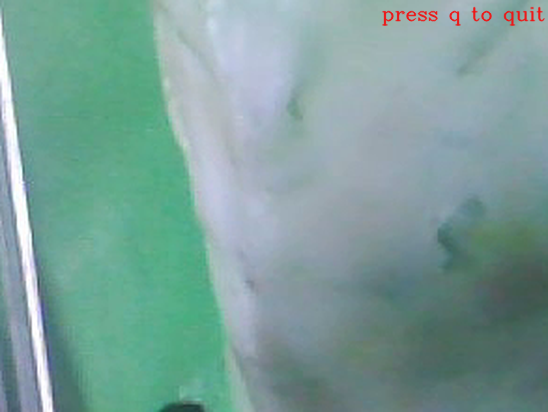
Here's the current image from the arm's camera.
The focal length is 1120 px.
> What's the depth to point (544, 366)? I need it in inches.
4.8in
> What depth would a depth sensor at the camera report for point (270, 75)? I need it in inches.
4.4in
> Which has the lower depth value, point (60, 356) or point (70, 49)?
point (70, 49)
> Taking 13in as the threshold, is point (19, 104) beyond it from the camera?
no
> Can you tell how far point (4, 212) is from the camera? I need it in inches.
7.7in
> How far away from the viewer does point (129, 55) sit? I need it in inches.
6.8in
